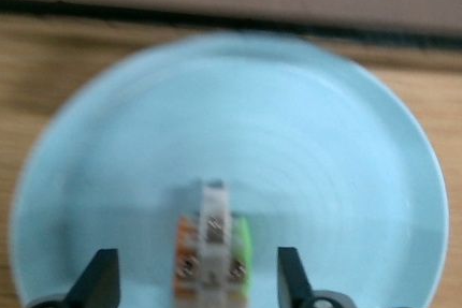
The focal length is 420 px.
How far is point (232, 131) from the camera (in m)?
0.182
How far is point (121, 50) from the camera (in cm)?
17.1
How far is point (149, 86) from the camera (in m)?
0.171
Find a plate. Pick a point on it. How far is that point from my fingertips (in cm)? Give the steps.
Where the fingertips would meet: pixel (198, 268), depth ≈ 16.4 cm
Plate: pixel (233, 117), depth ≈ 18.1 cm
Forward = object depth - fingertip depth = 18.1 - 16.4 = 1.7 cm
Right of the fingertips ≈ 1.4 cm
Down from the fingertips ≈ -5.9 cm
Distance = √(forward² + right² + down²) = √(1.7² + 1.4² + (-5.9)²) = 6.3 cm
